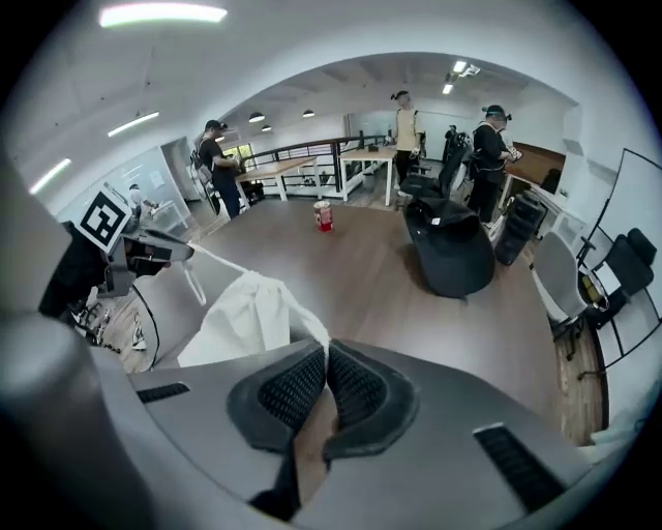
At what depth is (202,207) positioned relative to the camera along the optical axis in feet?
12.902

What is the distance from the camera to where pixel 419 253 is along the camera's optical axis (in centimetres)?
30.8

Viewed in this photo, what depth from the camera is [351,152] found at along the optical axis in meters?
2.277

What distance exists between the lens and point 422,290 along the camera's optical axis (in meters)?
0.289

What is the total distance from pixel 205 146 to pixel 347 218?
1.861 meters

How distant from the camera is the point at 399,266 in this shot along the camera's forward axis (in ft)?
1.131

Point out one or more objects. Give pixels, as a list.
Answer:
- bag (243, 316)

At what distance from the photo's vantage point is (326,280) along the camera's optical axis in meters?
0.342

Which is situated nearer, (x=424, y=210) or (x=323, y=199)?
(x=424, y=210)

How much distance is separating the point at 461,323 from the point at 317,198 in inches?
112.46

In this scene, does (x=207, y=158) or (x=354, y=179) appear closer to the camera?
(x=207, y=158)

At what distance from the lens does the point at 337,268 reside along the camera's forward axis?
0.363 meters

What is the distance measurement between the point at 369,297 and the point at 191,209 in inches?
248.14

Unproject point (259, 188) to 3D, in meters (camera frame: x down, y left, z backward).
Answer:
(-1.371, 1.335, -2.635)

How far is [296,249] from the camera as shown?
1.427 feet

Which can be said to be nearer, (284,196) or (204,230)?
(284,196)

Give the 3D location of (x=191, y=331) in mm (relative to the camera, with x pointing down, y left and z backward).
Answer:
(158, 311, -265)

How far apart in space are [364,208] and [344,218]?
109 millimetres
